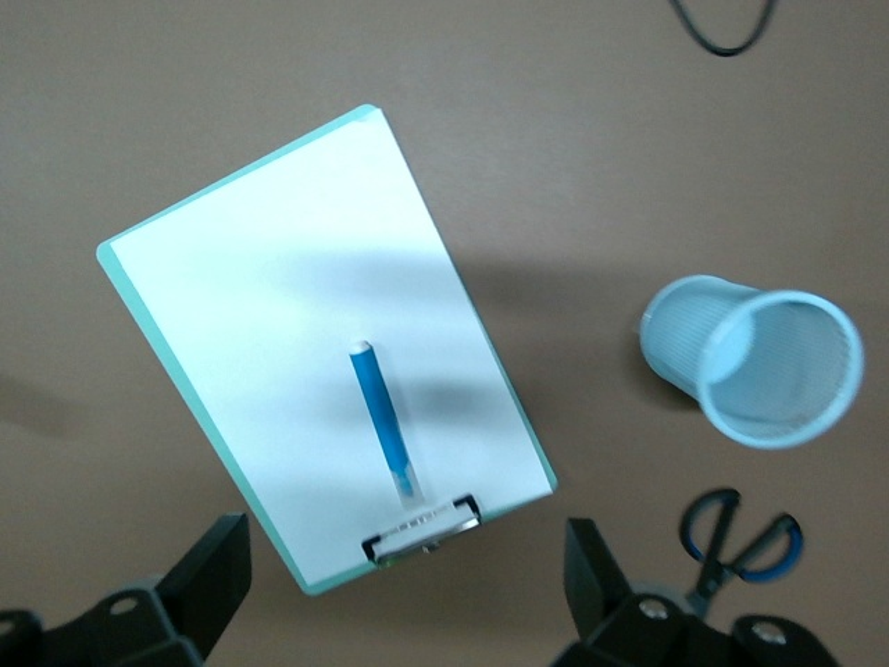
Input: How far do the arm's fingertips sit from the blue marker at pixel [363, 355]?
A) 0.147 meters
B) 0.096 meters
C) 0.223 meters
D) 0.340 meters
Output: C
